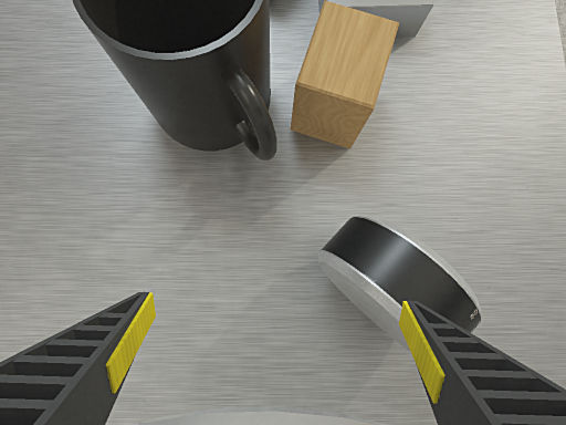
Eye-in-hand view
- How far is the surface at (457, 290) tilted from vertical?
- 75°
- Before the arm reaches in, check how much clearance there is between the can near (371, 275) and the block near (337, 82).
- 57 mm
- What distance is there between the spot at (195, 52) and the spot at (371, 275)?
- 123 mm
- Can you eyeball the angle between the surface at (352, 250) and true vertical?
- 40°
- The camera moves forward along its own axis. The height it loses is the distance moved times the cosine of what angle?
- 11°
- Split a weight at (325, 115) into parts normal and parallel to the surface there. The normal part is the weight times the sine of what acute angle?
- 0°
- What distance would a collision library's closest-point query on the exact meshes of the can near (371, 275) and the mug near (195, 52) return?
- 56 mm
